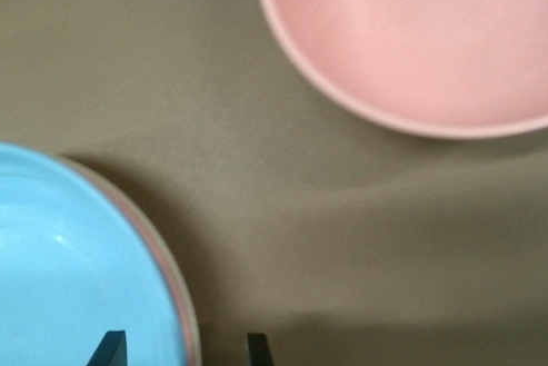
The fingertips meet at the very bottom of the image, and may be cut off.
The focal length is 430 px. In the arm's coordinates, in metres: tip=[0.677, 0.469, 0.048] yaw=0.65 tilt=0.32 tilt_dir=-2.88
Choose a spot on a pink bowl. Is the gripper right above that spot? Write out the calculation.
Pink bowl: at (425, 22)
Going straight down, the gripper lands at: (222, 322)
Gap right in the picture ≈ 0.091 m
Gap up in the picture ≈ 0.132 m
Picture right, in the arm's axes = (cos(yaw), sin(yaw)) = (cos(0.65), sin(0.65)) = (0.796, 0.605)
Picture up, in the arm's axes = (-sin(yaw), cos(yaw)) = (-0.605, 0.796)
Move = gap right × picture right + gap up × picture up = 0.091 × (0.796, 0.605) + 0.132 × (-0.605, 0.796) = (-0.007, 0.160) m
New position = tip + move = (0.677, 0.469) + (-0.007, 0.160) = (0.670, 0.629) m
Distance to move = √((-0.007)² + 0.160²) = 0.160 m
Lined up (within 0.02 m)? 0.160 ≥ 0.02, so no
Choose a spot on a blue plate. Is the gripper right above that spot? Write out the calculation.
Blue plate: at (1, 289)
Going straight down, the gripper lands at: (222, 322)
Gap right in the picture ≈ -0.113 m
Gap up in the picture ≈ 0.015 m
Picture right, in the arm's axes = (cos(yaw), sin(yaw)) = (cos(0.65), sin(0.65)) = (0.796, 0.605)
Picture up, in the arm's axes = (-sin(yaw), cos(yaw)) = (-0.605, 0.796)
Move = gap right × picture right + gap up × picture up = -0.113 × (0.796, 0.605) + 0.015 × (-0.605, 0.796) = (-0.099, -0.056) m
New position = tip + move = (0.677, 0.469) + (-0.099, -0.056) = (0.578, 0.413) m
Distance to move = √((-0.099)² + (-0.056)²) = 0.114 m
Lined up (within 0.02 m)? 0.114 ≥ 0.02, so no
